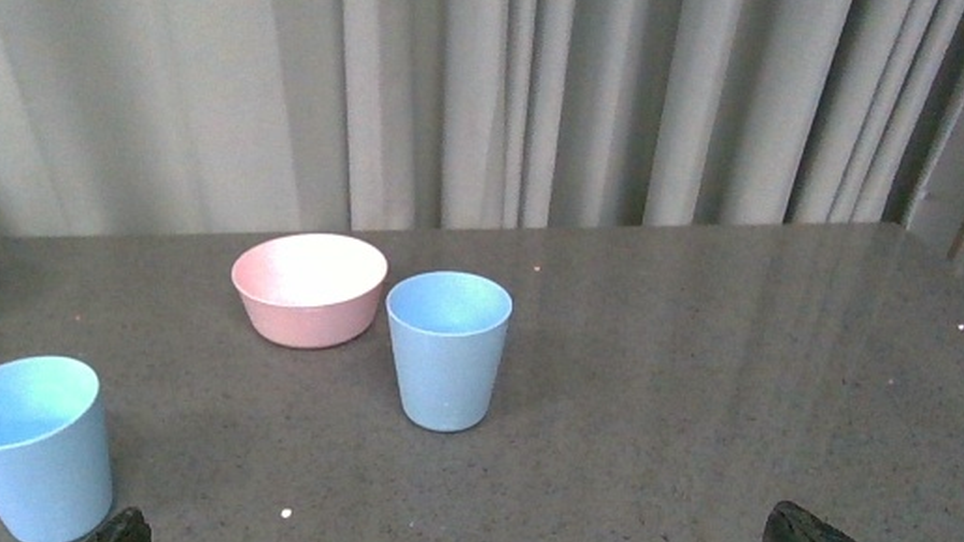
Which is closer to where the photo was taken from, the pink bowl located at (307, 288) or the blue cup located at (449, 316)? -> the blue cup
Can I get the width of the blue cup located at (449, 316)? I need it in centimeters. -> 6.5 cm
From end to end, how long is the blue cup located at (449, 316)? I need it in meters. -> 0.104 m
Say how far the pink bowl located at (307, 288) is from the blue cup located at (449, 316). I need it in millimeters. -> 174 mm
